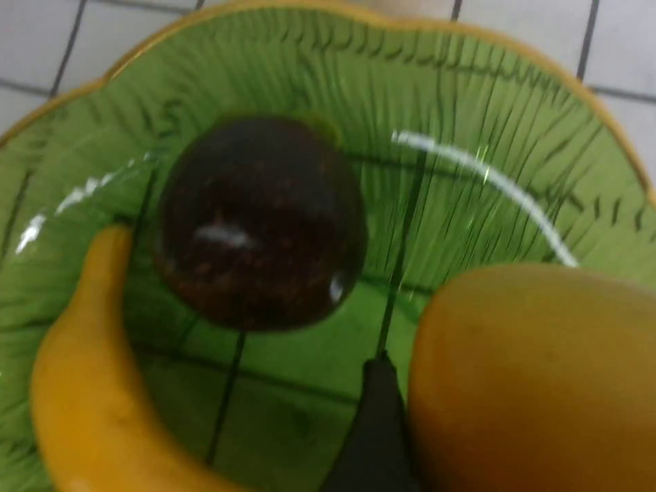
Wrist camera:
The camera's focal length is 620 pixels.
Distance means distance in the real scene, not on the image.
[INFO] Distance (the spot at (275, 432), the spot at (192, 113)): 102 millimeters
[INFO] real distance the spot at (42, 20) to the spot at (19, 101): 30 millimeters
[INFO] direct distance the spot at (319, 360)–the spot at (639, 32): 139 millimeters
[INFO] viewer distance to the spot at (52, 48): 212 millimeters
[INFO] depth to the spot at (319, 360): 187 millimeters
[INFO] the spot at (192, 113) camera range: 193 millimeters
